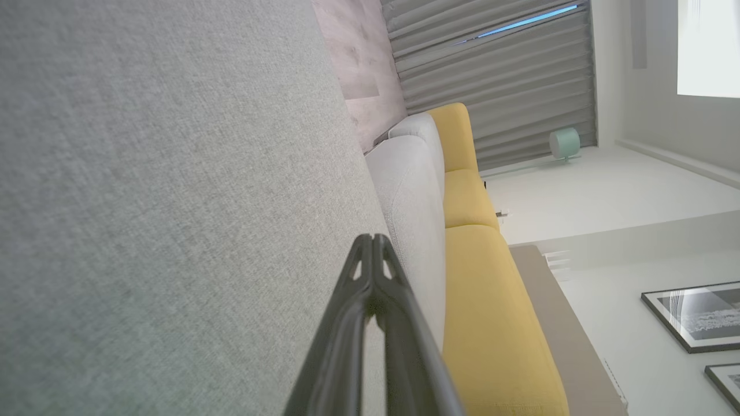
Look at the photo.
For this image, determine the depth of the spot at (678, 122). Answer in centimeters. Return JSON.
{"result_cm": 227.7}
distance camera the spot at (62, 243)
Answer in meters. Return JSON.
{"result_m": 0.082}
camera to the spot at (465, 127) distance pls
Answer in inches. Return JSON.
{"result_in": 105.4}
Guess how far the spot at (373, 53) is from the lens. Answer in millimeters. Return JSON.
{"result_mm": 2270}
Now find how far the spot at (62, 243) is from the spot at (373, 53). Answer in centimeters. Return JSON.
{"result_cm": 257.8}
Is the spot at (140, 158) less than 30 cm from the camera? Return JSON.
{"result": true}
